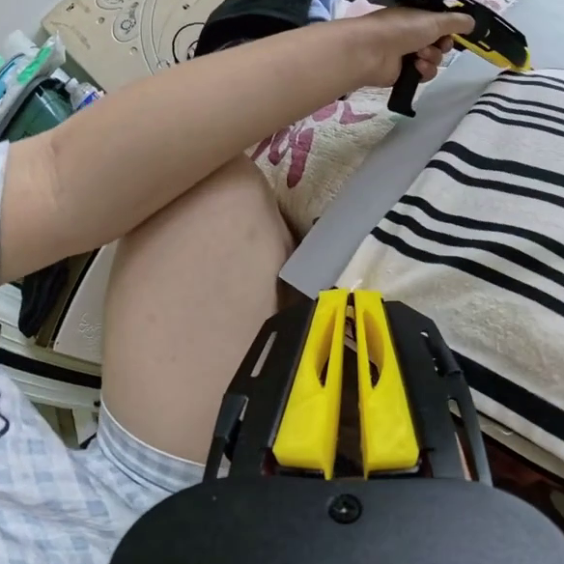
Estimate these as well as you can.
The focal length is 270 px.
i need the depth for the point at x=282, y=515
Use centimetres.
4.2 cm from the camera.

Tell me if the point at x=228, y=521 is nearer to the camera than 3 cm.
no

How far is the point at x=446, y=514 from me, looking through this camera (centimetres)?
About 3.3 cm.

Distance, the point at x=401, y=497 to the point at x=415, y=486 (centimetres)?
Looks like 0.4 cm.

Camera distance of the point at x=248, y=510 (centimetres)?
Looks like 4.4 cm.

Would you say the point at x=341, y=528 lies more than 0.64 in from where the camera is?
yes

